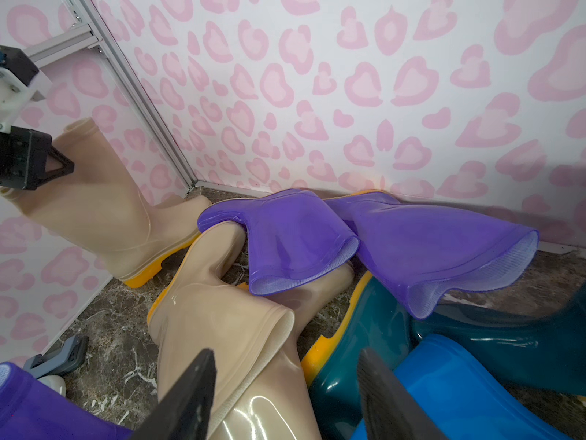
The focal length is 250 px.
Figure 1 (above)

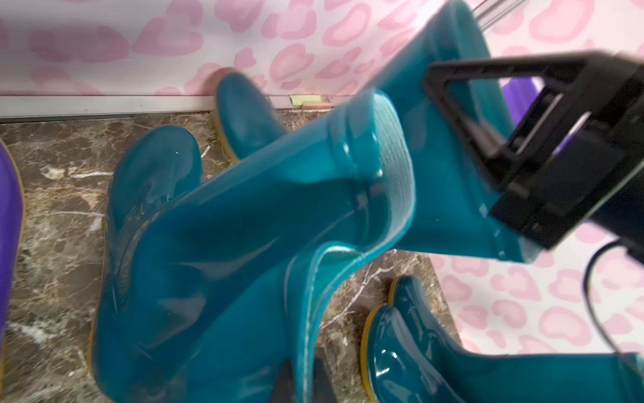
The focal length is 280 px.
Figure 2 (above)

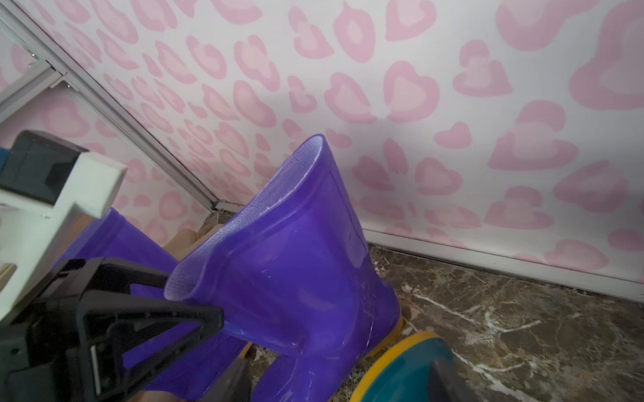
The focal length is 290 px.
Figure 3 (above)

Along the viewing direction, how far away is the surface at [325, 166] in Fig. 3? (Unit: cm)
Roughly 21.2 cm
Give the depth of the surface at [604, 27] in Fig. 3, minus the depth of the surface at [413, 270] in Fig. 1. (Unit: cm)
-10.1 cm
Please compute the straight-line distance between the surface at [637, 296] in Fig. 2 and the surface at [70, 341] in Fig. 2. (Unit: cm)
Roughly 75.6 cm
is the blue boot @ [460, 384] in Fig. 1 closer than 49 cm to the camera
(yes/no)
Yes
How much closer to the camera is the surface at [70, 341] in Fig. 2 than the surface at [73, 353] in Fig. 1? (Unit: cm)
22.3 cm
